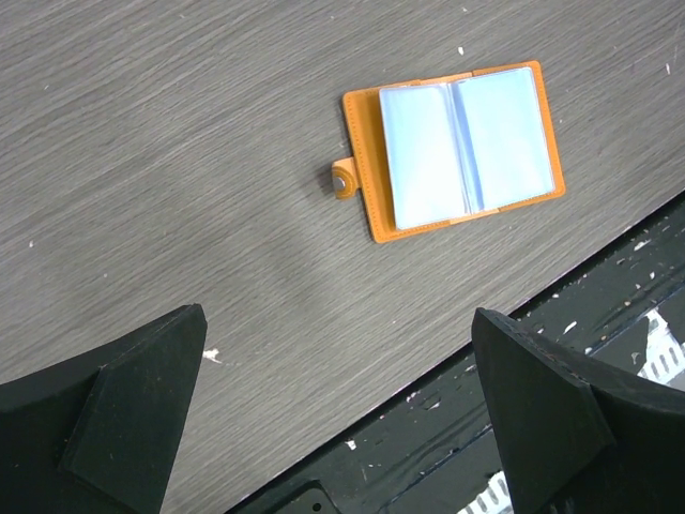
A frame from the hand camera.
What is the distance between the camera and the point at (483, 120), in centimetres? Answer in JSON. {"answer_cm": 33.1}
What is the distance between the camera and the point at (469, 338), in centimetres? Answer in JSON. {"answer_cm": 35.0}
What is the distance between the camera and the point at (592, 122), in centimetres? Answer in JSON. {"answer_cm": 36.2}
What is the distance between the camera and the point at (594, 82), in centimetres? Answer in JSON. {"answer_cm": 36.1}
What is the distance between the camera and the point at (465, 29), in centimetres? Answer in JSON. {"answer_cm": 33.4}
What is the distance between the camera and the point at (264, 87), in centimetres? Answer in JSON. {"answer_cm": 30.5}
